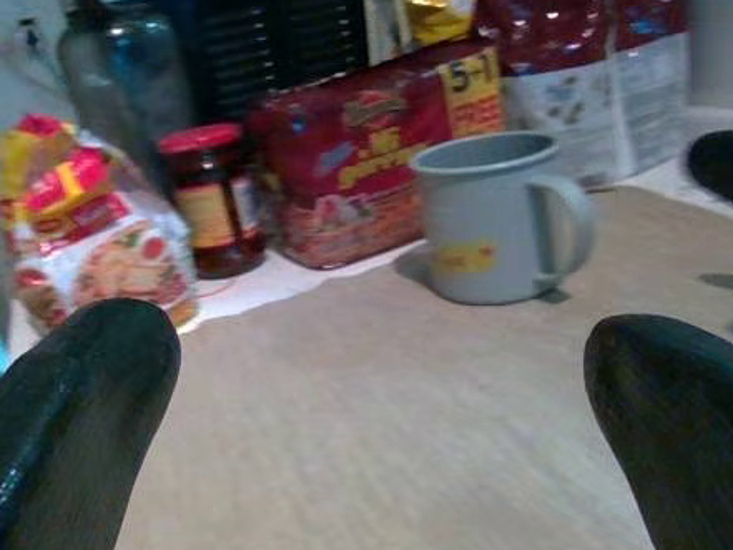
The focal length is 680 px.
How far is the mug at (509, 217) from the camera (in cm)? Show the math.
True span: about 9.0 cm
Endpoints: (427, 229), (593, 205)
Apparent span = sqrt((593 - 427)^2 + (229 - 205)^2) = 168 px
Distance from the camera = focal length * true span / apparent span = 680 * 9.0 / 168 = 36.4 cm
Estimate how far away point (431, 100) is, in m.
0.480
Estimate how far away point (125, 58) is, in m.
0.506
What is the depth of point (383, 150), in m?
0.475
